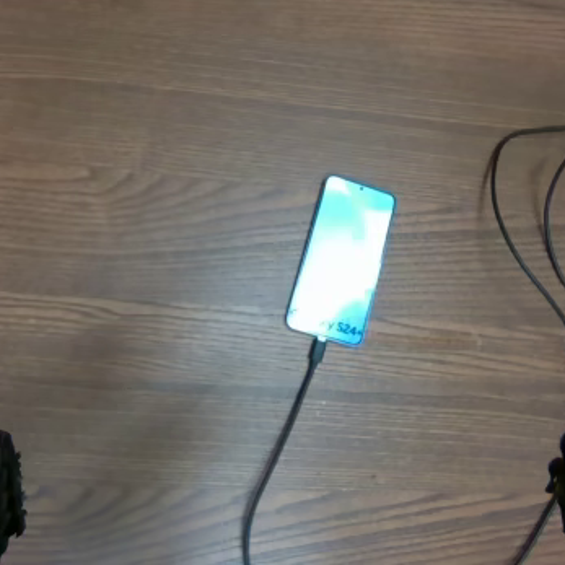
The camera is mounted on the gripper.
the phone depth along approach from the gripper tips (centimetres) = 37
lateral correction for the phone = right
